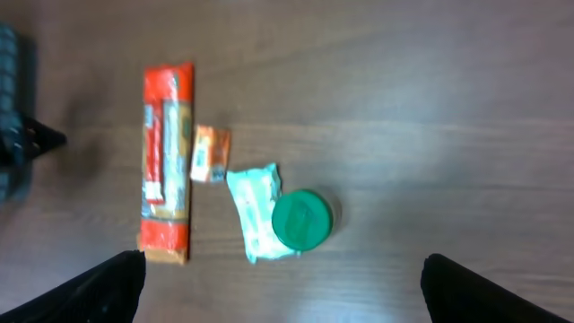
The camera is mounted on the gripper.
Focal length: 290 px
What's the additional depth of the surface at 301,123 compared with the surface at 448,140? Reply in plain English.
It's 6.2 cm deeper.
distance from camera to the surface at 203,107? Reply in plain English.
It's roughly 45.7 cm from the lens.
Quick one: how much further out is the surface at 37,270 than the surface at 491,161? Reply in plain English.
It's 25.3 cm deeper.
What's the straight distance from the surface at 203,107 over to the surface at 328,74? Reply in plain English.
roughly 20.1 cm
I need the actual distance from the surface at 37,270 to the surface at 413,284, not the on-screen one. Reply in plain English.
About 69.4 cm.
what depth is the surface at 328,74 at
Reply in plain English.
Roughly 39.1 cm from the viewpoint.
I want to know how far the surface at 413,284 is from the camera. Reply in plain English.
Approximately 34.9 cm.
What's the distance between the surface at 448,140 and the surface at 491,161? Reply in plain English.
About 4.9 cm.
